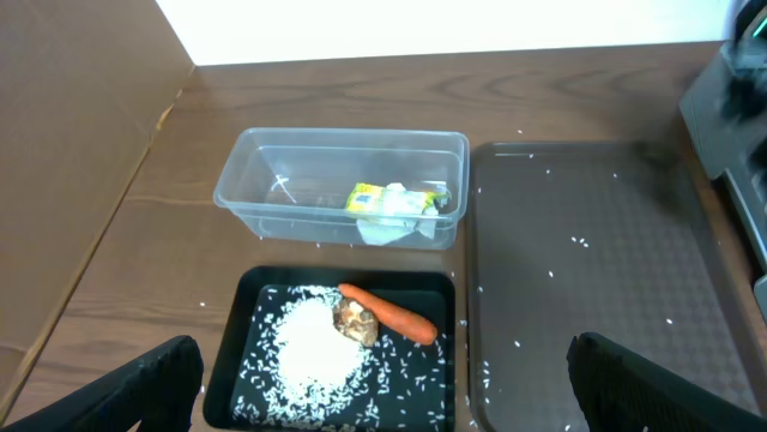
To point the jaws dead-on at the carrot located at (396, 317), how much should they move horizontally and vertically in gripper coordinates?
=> right: 1.1 cm and down: 23.5 cm
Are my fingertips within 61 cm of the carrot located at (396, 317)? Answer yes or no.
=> yes
